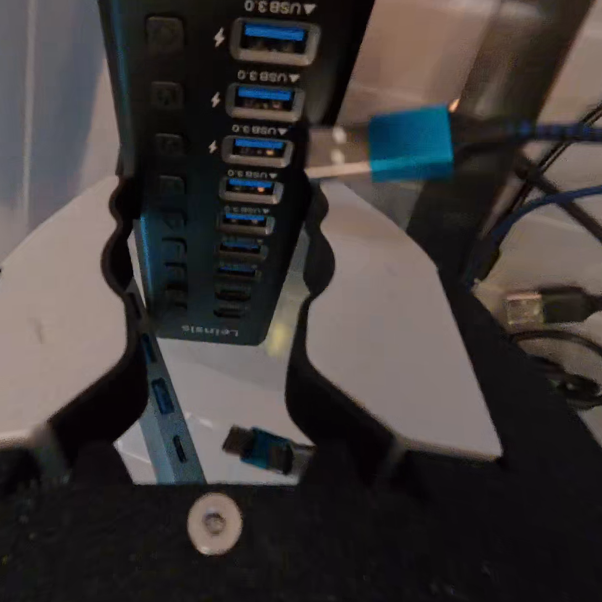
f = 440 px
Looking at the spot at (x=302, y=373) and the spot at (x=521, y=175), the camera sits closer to the spot at (x=302, y=373).
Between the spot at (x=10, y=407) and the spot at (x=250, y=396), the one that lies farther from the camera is the spot at (x=250, y=396).
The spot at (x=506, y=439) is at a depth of 7.2cm.
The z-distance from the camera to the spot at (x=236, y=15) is 7.3cm.
